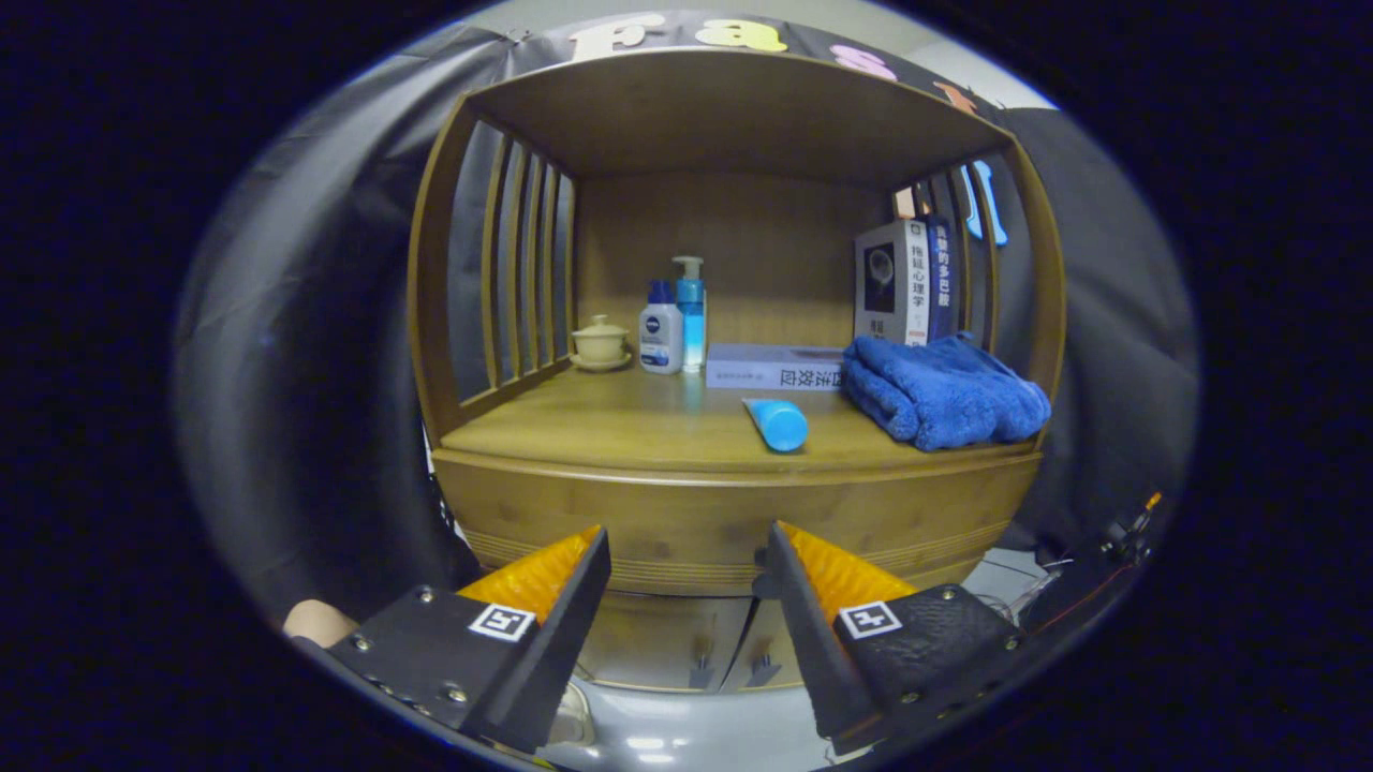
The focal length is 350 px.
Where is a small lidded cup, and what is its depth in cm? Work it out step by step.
Pixel: (600, 343)
Edge pixels: (574, 343), (628, 343)
Size in pixels = 628 - 574 = 54 px
Real size ~ 7.5 cm
Distance from the camera = focal length * real size / size in pixels = 350 * 7.5 / 54 = 48.6 cm
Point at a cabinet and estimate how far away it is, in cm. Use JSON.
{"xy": [729, 515], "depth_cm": 21.6}
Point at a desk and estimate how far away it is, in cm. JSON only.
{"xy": [633, 429], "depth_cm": 27.1}
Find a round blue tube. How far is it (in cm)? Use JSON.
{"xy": [777, 422], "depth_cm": 22.6}
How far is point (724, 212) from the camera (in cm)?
49.6
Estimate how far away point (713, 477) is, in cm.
21.5
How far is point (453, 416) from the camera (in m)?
0.247
